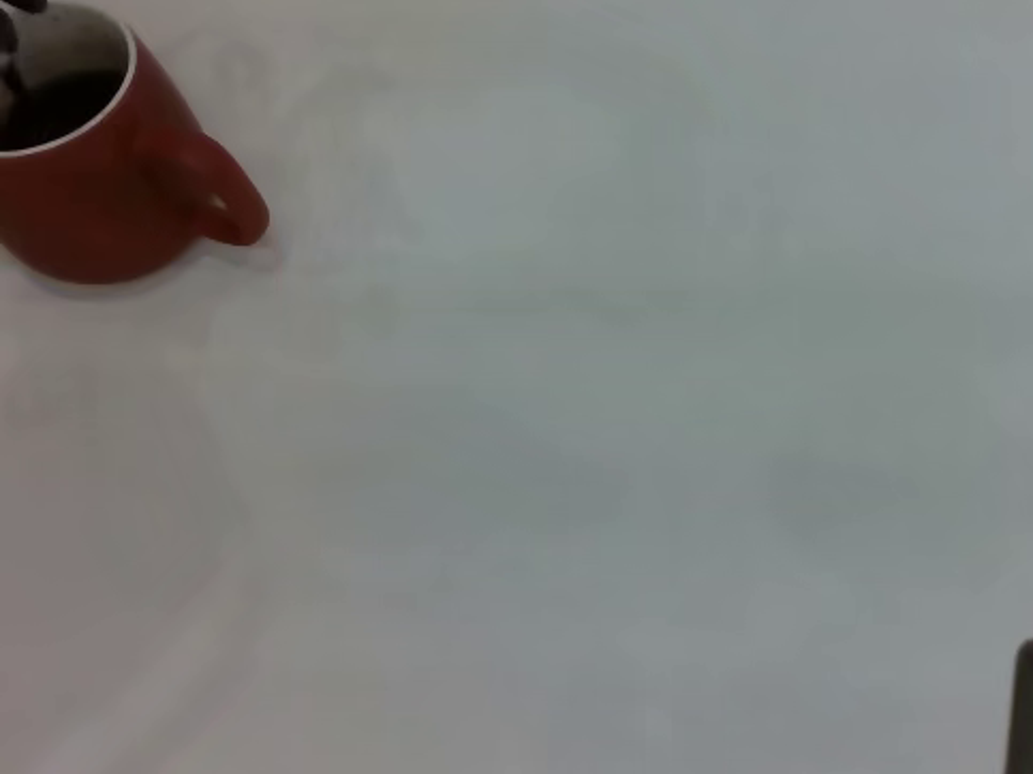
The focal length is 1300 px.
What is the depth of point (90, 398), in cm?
52.7
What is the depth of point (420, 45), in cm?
61.8
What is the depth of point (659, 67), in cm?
61.5
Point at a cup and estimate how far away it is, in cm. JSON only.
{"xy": [97, 172], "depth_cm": 50.7}
